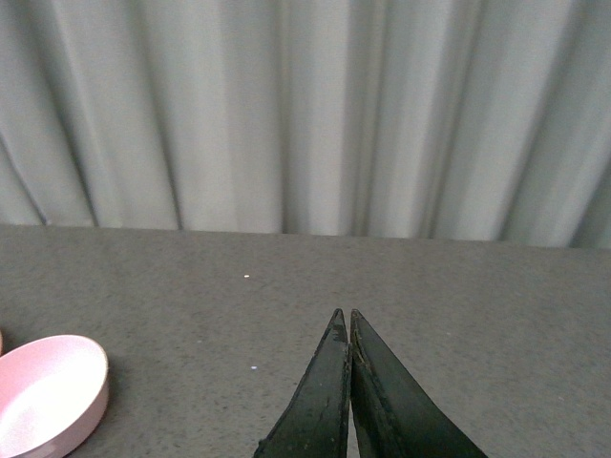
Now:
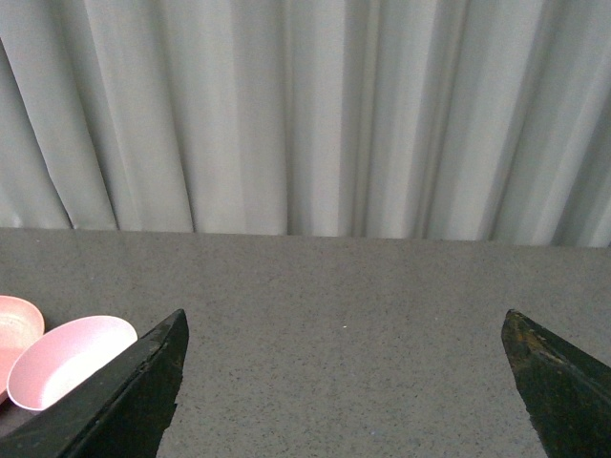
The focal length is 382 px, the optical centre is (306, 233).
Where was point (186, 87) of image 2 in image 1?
[167, 67]
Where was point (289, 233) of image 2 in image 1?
[284, 230]
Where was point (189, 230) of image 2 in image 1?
[174, 227]
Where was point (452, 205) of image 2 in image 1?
[464, 202]
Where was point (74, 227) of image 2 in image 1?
[47, 223]
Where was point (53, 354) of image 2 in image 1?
[9, 381]
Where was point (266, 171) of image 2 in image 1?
[259, 163]
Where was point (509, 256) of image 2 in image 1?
[525, 259]
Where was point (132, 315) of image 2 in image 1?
[106, 329]
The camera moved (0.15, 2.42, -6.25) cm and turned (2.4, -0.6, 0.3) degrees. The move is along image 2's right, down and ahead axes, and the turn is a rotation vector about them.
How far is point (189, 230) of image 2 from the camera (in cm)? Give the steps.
In image 1: (174, 227)
Lens distortion: small
With the camera's turn undone = (174, 227) rotated by (-2.4, 0.6, -0.3) degrees = (178, 244)
Disparity in y = 244 − 230 = 14 px
Pixels from centre = 244 − 233 = 11 px
Depth = (focal length × move down − pixels from centre × move ahead) / disparity = (382 × 2.42 − 11 × (-6.25)) / 14 = (924.44 − (-68.75)) / 14 = 993.19 / 14 = 70.9 cm
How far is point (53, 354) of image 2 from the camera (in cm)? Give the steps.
In image 1: (9, 381)
Lens distortion: small
With the camera's turn undone = (9, 381) rotated by (-2.4, 0.6, -0.3) degrees = (11, 400)
Disparity in y = 400 − 354 = 46 px
Pixels from centre = 400 − 233 = 167 px
Depth = (focal length × move down − pixels from centre × move ahead) / disparity = (382 × 2.42 − 167 × (-6.25)) / 46 = (924.44 − (-1043.75)) / 46 = 1968.19 / 46 = 42.8 cm
